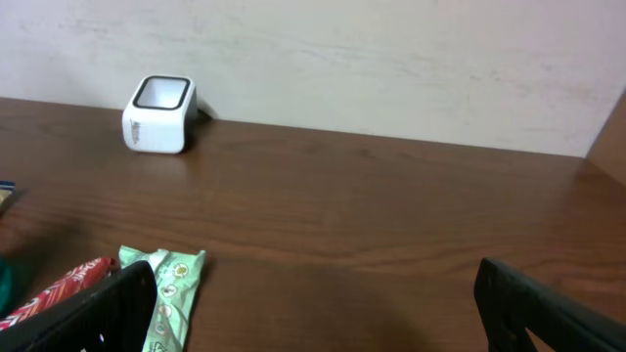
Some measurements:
what is distance of the packet at (177, 267) to the camera
[inches]
10.2 inches.

Determine whether the packet at (177, 267) is positioned to the right of the gripper in the frame. Yes or no?
No.

